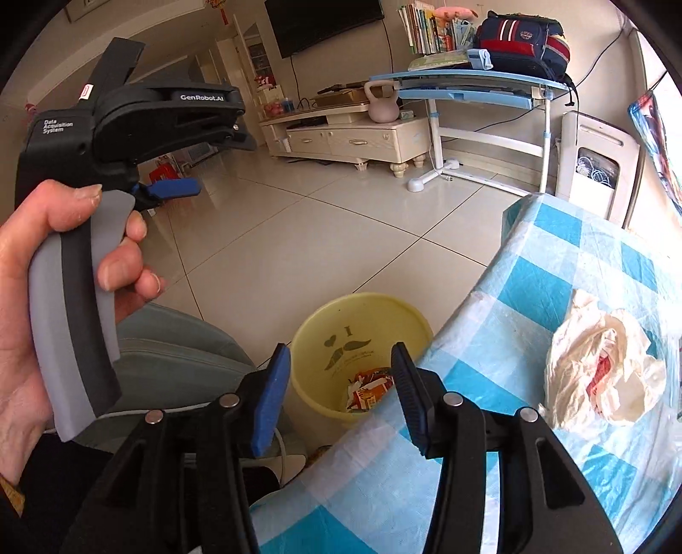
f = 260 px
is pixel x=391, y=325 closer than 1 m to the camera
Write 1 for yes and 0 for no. 1
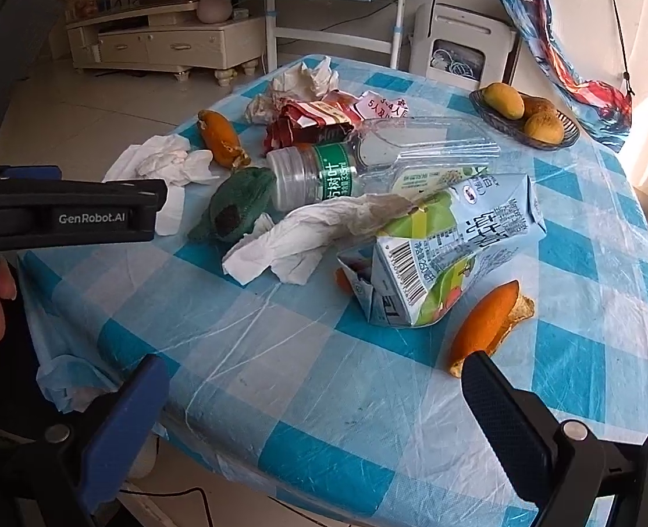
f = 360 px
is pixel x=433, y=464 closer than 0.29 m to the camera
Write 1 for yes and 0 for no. 1
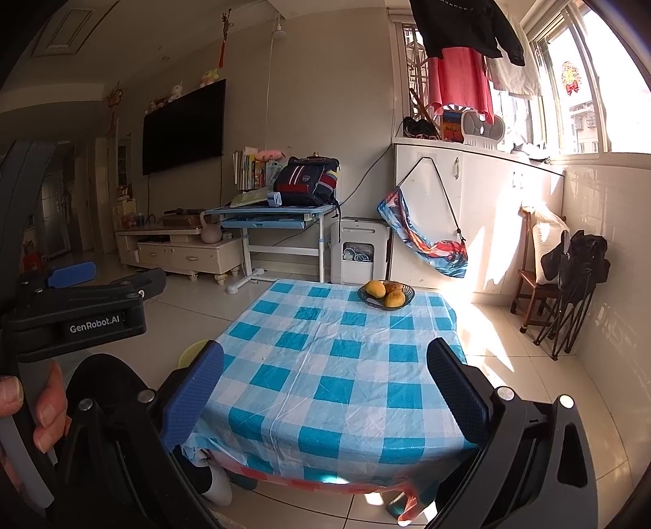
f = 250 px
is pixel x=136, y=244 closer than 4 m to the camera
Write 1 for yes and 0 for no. 1
